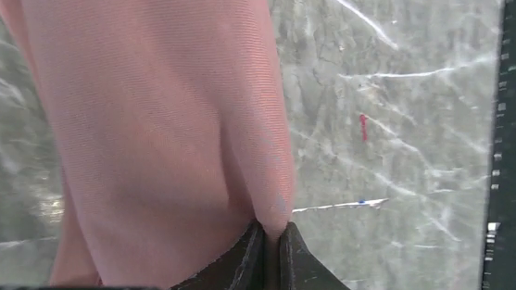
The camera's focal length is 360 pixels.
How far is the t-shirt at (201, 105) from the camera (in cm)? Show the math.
Actual size ≈ 8.7 cm
Endpoints: (54, 129), (282, 92)
Apparent size = sqrt((282 - 54)^2 + (129 - 92)^2) = 231 px
Depth = focal length * actual size / apparent size = 360 * 8.7 / 231 = 13.6 cm
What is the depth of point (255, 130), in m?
0.13
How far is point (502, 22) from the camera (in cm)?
27.2
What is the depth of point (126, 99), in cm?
12.9
